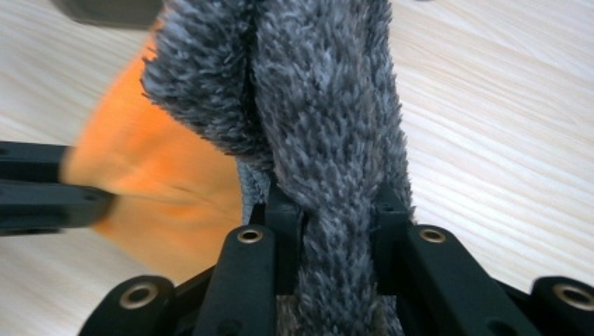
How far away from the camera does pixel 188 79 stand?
7.2 cm

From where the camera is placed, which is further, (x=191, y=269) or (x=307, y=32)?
(x=191, y=269)

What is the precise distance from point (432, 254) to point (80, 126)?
0.237 m

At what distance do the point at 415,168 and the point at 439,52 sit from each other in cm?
11.5

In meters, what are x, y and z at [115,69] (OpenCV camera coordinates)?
(-0.138, -0.077, 0.232)

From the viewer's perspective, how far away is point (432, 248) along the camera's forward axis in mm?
68

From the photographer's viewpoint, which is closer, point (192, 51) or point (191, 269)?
point (192, 51)

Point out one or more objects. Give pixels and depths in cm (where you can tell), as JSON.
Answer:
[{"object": "grey cloth", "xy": [329, 126], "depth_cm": 7.3}, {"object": "orange cloth", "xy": [161, 182]}]

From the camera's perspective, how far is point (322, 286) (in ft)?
0.251

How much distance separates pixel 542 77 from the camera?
0.256 meters

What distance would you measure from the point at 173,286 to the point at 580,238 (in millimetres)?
262

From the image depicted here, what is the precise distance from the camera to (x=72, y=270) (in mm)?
175

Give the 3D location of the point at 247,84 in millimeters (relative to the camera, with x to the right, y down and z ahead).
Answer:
(-13, -22, 79)

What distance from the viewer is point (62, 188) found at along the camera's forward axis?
0.380 feet

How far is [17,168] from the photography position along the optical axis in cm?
11.5

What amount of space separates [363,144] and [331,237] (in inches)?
0.96

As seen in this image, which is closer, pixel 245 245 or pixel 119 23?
pixel 245 245

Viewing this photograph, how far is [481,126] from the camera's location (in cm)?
23.3
